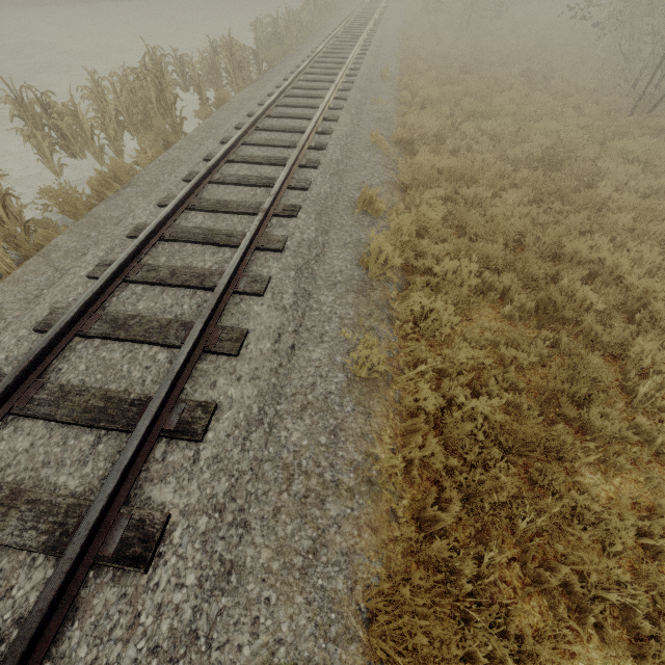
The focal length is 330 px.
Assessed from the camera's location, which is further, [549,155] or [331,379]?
[549,155]

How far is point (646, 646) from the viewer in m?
2.54

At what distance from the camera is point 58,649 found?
2.15 metres

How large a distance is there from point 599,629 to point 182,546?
11.2 ft

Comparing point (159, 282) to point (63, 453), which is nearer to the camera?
point (63, 453)

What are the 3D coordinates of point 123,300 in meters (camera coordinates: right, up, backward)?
(-2.72, 0.41, -4.31)

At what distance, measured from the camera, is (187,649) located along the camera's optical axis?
7.27 feet

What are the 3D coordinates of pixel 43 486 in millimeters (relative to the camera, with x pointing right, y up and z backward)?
(-2446, -1304, -2811)

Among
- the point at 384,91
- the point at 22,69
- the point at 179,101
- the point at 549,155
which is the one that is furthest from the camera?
the point at 22,69

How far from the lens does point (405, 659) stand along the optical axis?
2209 millimetres

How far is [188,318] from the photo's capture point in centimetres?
411

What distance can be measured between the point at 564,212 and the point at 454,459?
5933 mm

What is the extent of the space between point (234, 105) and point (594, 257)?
34.6 ft

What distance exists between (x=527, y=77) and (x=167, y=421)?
1764 centimetres

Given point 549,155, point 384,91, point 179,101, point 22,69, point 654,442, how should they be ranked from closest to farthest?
point 654,442
point 549,155
point 384,91
point 179,101
point 22,69

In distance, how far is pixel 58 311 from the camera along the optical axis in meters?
4.10

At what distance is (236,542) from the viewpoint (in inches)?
105

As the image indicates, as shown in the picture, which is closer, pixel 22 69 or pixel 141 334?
pixel 141 334

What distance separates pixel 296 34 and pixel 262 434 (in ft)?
73.6

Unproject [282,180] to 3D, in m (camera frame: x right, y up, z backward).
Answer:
(-0.92, 2.79, -6.09)

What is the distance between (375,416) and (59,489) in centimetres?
288

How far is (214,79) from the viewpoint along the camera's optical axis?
12570 mm

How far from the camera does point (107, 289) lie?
4320 millimetres
